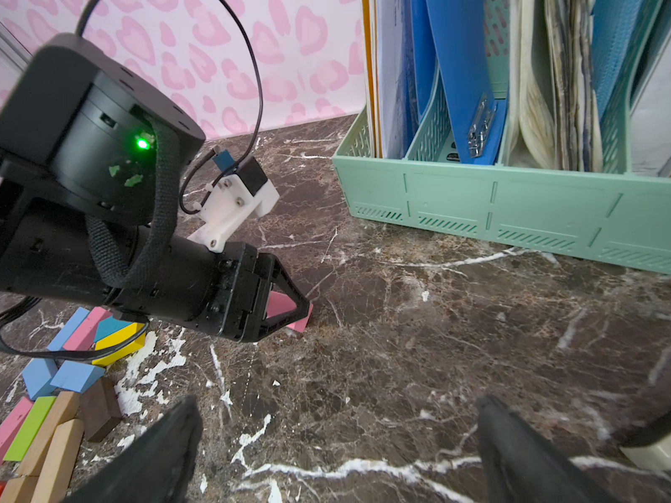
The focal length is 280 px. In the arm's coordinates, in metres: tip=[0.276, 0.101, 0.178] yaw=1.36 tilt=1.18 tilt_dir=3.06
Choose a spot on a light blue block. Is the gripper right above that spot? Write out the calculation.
Light blue block: pixel (76, 376)
Spot straight below the gripper: (400, 467)
Gap right in the image ≈ -0.380 m
Gap up in the image ≈ 0.088 m
Image right, in the arm's axes = (cos(yaw), sin(yaw)) = (cos(1.36), sin(1.36)) = (0.209, 0.978)
Image up, in the arm's axes = (-sin(yaw), cos(yaw)) = (-0.978, 0.209)
Move = gap right × image right + gap up × image up = -0.380 × (0.209, 0.978) + 0.088 × (-0.978, 0.209) = (-0.165, -0.353) m
Target = tip + move = (0.276, 0.101) + (-0.165, -0.353) = (0.111, -0.252) m
Distance to move = √((-0.165)² + (-0.353)²) = 0.390 m
Lined up (within 0.02 m)? 0.390 ≥ 0.02, so no
